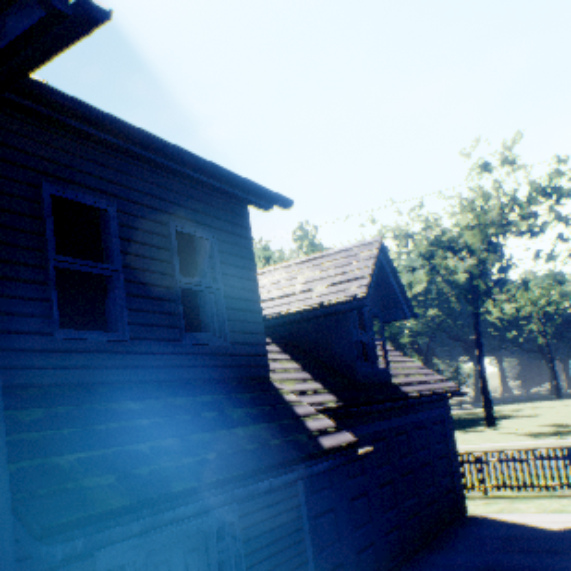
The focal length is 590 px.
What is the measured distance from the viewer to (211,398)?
707cm

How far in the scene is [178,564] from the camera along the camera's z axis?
632 centimetres

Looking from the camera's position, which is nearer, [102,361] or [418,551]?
[102,361]

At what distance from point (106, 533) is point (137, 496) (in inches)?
25.1

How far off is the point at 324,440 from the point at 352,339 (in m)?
5.27

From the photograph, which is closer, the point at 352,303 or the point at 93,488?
the point at 93,488

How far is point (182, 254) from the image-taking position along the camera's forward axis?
835 centimetres

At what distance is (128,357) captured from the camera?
6359mm

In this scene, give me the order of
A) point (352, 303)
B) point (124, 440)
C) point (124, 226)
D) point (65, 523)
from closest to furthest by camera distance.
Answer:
point (65, 523) < point (124, 440) < point (124, 226) < point (352, 303)

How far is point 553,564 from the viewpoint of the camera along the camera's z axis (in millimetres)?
11485

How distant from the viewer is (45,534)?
3580 mm

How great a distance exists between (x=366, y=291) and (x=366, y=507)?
4226 mm

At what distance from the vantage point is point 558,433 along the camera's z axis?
37.6 metres

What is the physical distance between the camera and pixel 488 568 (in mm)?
11551

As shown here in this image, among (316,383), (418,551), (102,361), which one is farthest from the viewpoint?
(418,551)

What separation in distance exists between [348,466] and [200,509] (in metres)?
6.60

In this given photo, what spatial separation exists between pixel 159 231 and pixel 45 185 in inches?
71.1

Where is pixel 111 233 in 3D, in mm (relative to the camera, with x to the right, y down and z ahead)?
(-1977, -563, 6539)

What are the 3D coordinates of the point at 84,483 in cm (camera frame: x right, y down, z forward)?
(-153, 150, 418)

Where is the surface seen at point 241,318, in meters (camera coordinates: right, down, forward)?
(-0.69, 0.52, 8.62)

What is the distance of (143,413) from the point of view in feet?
19.0

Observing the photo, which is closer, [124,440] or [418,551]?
[124,440]

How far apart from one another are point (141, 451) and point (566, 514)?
46.4ft
